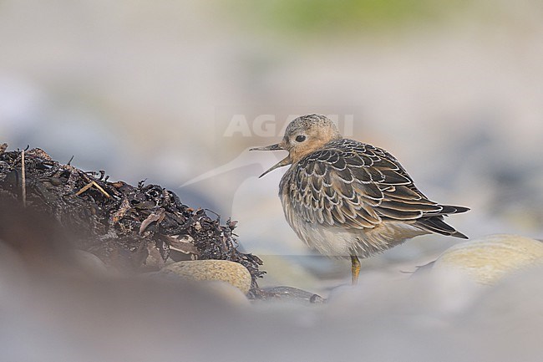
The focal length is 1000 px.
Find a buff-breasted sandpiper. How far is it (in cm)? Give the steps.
Location: (350, 193)
Opposite edges: (253, 148), (465, 237)
Size in pixels = √((465 - 253)² + (237 - 148)²) = 230 px
Actual size ≈ 16.0 cm
Depth = focal length · actual size / size in pixels = 1000 · 16.0 / 230 = 69.6 cm
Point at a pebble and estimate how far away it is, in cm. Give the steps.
Location: (211, 272)
Opposite edges: (163, 267), (250, 277)
Size in pixels = √((250 - 163)² + (277 - 267)²) = 88 px
Actual size ≈ 5.9 cm
Depth = focal length · actual size / size in pixels = 1000 · 5.9 / 88 = 67.0 cm
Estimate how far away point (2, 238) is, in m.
0.63
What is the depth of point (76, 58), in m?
0.76
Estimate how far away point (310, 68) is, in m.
0.78
